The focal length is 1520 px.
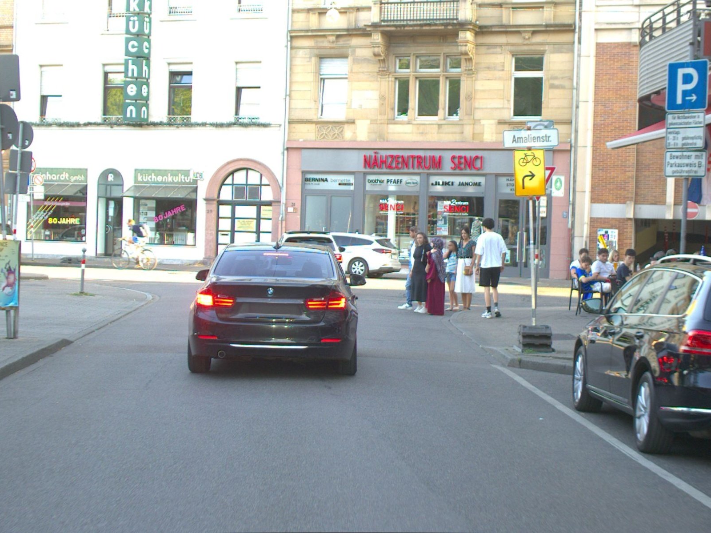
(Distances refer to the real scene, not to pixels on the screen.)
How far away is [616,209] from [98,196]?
22.8 meters

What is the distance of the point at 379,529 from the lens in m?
7.93

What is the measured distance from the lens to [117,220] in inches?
2317

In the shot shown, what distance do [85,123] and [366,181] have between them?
38.5 feet

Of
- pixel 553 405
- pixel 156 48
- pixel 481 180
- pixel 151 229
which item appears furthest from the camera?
pixel 156 48

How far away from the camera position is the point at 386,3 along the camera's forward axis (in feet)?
175

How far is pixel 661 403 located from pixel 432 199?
138 ft

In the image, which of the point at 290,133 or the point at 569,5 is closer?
the point at 569,5

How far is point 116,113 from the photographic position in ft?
192

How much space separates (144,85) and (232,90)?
10.8ft

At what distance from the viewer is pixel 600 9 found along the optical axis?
51414mm

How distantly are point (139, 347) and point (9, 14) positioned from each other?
142ft

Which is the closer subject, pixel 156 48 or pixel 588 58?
pixel 588 58

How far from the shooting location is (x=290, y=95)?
55.7m

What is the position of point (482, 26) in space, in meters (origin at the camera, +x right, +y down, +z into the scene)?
(4.31, -8.12, 51.82)

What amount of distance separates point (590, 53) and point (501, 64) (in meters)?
3.14

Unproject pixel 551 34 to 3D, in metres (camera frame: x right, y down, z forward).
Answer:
(6.68, -7.85, 51.99)

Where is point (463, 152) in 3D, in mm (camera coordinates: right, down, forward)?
(3766, -3966, 53107)

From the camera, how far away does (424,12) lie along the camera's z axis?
173 feet

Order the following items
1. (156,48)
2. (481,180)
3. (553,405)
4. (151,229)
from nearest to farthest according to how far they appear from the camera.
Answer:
(553,405) < (151,229) < (481,180) < (156,48)

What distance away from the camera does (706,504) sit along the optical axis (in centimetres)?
942

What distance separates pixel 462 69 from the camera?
53.5m

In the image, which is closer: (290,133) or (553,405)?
(553,405)
